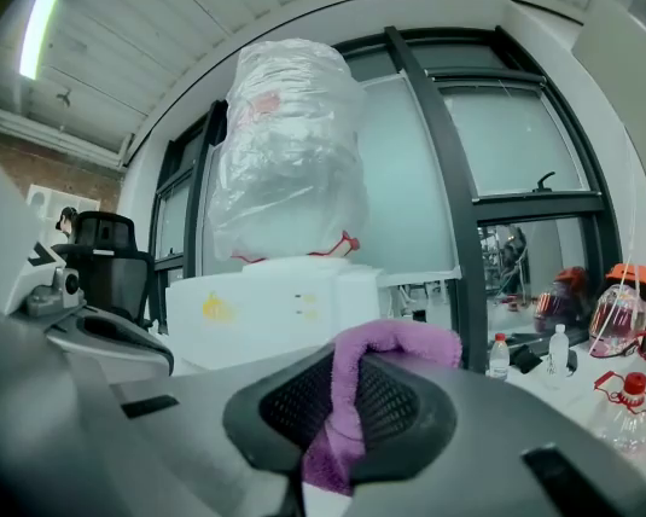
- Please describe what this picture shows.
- A wide-angle view from a gripper holding a purple cloth shows a white box topped with a plastic-wrapped object, in a room with dark-framed windows, a black chair and bottles.
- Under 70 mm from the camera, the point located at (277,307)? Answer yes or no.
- no
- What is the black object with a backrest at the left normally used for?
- Sitting on.
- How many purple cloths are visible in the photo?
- One.
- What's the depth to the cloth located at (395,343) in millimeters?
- 89 mm
